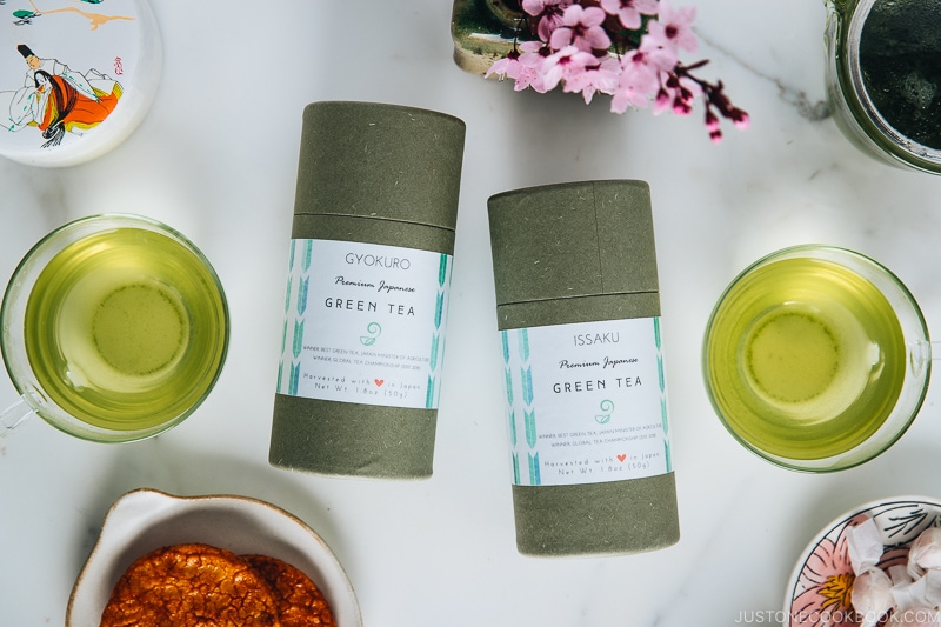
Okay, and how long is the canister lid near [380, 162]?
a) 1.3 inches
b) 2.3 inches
b
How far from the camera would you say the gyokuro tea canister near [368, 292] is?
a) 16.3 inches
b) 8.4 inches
a
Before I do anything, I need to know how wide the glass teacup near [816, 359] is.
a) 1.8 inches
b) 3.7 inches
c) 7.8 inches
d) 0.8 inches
b
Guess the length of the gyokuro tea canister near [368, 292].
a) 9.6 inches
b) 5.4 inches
b
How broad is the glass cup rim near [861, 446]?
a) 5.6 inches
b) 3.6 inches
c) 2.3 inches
b
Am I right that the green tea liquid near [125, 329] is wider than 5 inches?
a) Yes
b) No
b
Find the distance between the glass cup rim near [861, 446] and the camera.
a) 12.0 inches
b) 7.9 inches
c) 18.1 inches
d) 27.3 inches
c
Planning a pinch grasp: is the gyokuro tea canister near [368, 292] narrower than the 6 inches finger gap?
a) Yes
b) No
a
